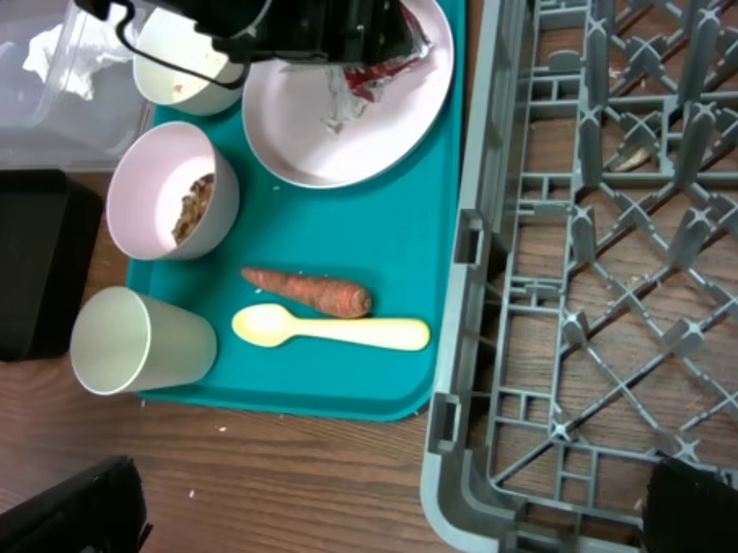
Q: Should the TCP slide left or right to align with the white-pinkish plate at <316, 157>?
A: Left
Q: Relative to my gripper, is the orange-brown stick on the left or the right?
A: Left
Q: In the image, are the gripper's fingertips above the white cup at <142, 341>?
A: No
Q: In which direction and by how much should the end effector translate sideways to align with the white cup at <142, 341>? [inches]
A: Left 7.3 inches
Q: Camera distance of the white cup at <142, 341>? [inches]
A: 15.1 inches
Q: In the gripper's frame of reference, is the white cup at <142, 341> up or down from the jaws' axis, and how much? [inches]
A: Down 4.8 inches
